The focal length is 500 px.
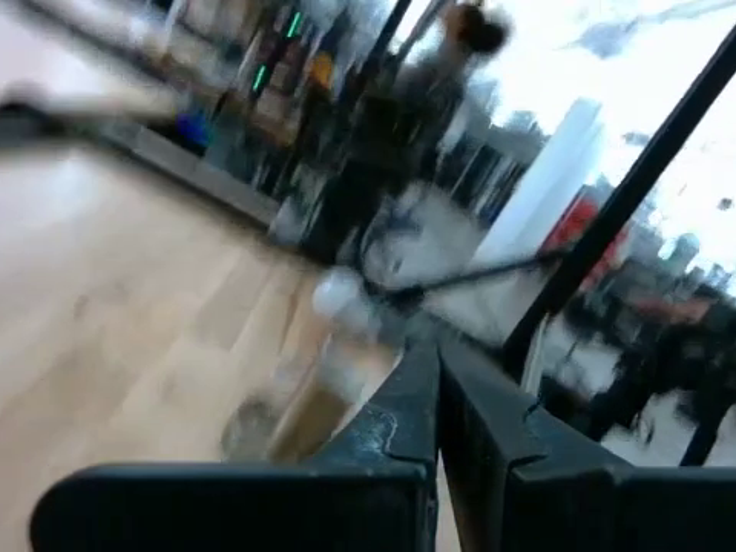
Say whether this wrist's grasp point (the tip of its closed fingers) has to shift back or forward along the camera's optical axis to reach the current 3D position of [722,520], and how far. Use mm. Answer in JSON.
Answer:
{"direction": "back", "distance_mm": 75}

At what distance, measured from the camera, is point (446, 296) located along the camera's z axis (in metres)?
0.872

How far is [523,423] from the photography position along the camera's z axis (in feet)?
0.218

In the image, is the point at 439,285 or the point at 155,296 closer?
the point at 155,296

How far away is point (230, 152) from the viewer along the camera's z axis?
8.028ft

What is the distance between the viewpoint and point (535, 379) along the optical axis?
0.772 m

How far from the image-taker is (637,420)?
2.866 feet

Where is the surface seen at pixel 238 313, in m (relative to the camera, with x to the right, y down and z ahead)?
(-0.135, 0.039, 0.527)

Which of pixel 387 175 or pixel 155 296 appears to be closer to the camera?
pixel 155 296

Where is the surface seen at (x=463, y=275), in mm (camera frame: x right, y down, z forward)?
(154, -1, 787)

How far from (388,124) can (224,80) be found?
81.12 inches

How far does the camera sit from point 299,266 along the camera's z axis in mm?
752

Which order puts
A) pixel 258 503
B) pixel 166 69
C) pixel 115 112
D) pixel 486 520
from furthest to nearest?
pixel 166 69 → pixel 115 112 → pixel 486 520 → pixel 258 503

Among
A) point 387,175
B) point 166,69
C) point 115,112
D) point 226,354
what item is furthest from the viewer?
point 166,69

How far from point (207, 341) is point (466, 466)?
40.7 centimetres

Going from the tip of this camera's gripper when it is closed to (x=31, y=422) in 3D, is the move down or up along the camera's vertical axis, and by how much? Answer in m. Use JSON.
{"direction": "down", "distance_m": 0.063}

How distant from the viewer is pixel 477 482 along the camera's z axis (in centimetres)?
7.3

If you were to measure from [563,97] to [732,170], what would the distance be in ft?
4.684

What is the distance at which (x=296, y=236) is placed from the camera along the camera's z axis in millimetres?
794

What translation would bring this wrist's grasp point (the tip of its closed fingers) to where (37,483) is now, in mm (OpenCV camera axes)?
(-185, 86, 152)

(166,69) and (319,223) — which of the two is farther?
(166,69)

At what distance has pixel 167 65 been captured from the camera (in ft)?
7.054

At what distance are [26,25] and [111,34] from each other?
0.930 meters

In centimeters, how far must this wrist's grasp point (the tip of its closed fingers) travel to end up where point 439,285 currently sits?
69.1

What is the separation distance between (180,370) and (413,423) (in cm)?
36.7

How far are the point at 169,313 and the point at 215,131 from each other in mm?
2153

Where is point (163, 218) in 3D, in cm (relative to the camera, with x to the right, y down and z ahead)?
(-25.6, -7.2, 63.7)
